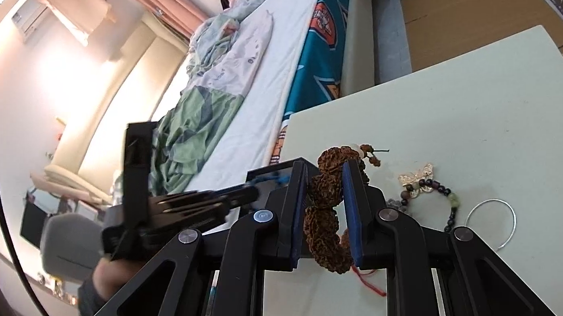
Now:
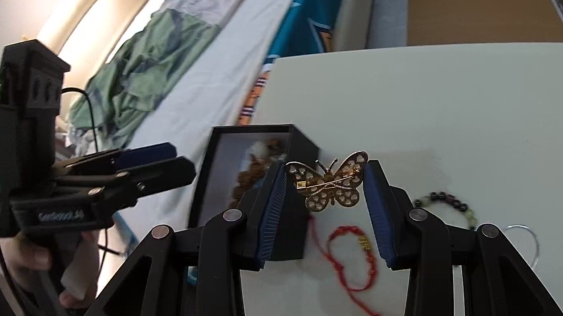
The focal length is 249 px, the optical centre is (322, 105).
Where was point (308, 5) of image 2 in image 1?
[311, 64]
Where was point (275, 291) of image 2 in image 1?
[307, 289]
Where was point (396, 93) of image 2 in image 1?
[379, 120]
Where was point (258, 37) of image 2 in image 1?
[275, 100]
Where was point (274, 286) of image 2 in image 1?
[306, 284]
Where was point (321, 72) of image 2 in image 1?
[325, 118]
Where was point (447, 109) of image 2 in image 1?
[418, 123]
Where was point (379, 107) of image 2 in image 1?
[368, 134]
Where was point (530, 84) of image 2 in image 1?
[486, 82]
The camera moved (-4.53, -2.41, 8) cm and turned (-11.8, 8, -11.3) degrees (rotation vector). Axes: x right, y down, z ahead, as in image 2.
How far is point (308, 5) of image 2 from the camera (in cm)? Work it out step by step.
In image 1: (311, 64)
Lens distortion: too large to triangulate
Estimated depth ~ 46.2 cm
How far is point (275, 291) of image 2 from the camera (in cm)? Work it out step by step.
In image 1: (307, 289)
Lens distortion: too large to triangulate
Estimated depth ~ 18.8 cm
